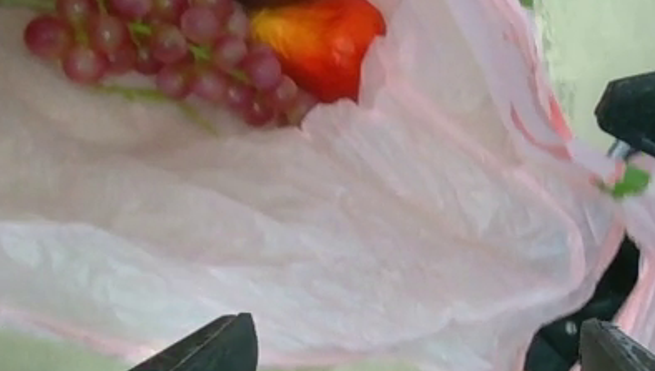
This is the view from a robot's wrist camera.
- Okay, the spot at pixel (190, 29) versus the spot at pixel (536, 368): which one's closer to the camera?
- the spot at pixel (190, 29)
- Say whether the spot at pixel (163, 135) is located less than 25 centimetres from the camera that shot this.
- no
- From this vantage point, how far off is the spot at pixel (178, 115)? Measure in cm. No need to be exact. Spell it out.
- thirty-nine centimetres
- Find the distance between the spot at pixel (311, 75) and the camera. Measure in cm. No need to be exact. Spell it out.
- thirty-six centimetres
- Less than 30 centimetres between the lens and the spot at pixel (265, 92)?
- no
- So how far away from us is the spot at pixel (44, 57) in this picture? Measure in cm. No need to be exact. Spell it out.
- thirty-six centimetres
